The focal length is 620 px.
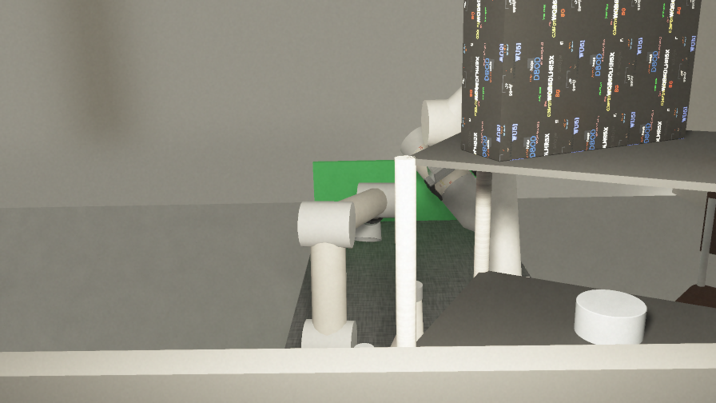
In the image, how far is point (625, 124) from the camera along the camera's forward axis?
490 mm

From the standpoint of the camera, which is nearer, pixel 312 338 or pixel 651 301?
pixel 651 301

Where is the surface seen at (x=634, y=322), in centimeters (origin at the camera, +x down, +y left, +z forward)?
(10.0, -22.9, 51.2)

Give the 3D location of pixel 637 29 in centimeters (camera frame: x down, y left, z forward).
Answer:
(-13.1, -21.3, 47.2)

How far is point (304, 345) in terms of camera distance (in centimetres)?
97.6

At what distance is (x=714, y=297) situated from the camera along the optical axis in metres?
2.35

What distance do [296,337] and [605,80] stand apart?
36.31 inches

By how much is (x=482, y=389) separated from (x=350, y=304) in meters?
1.16

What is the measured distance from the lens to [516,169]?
1.427 feet

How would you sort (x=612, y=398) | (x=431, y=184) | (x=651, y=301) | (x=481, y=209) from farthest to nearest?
(x=431, y=184)
(x=481, y=209)
(x=651, y=301)
(x=612, y=398)

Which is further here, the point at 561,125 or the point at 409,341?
the point at 409,341

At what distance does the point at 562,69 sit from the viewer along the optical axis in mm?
453

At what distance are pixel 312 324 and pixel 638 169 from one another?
0.67 m

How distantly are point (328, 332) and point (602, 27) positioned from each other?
2.152ft

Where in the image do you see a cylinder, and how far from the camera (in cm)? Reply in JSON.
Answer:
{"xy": [610, 317], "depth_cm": 51.2}

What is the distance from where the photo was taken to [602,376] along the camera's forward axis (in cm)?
24.8

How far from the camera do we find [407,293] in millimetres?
496

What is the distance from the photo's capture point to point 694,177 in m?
0.40
